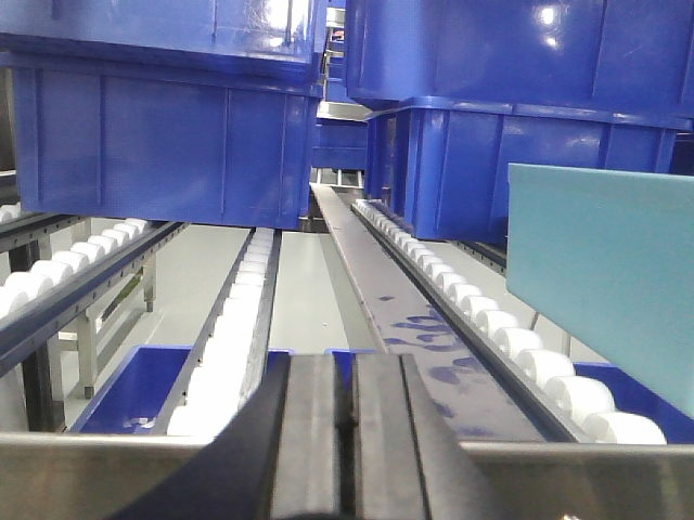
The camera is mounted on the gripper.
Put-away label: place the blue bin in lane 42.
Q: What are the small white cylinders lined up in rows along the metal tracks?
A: Rollers
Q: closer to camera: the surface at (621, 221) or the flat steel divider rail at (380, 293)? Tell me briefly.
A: The surface at (621, 221) is closer.
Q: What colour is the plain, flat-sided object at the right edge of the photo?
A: Light blue or teal
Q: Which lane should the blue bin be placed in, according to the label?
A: The blue bin should be placed in lane 42.
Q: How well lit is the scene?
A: It is brightly lit, with shiny highlights on some of the plastic surfaces.
